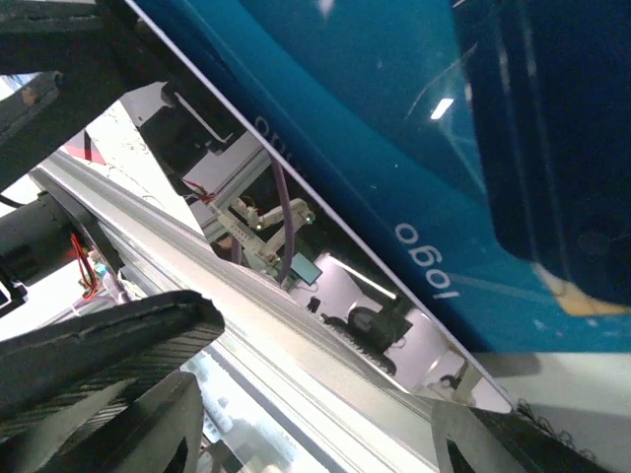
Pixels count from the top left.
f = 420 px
The point at column 9, row 430 sits 5 centimetres from the camera.
The point at column 30, row 269 sits 35 centimetres from the camera.
The point at column 252, row 159 sits 7 centimetres from the camera.
The point at column 558, row 439 sits 6 centimetres from the camera.
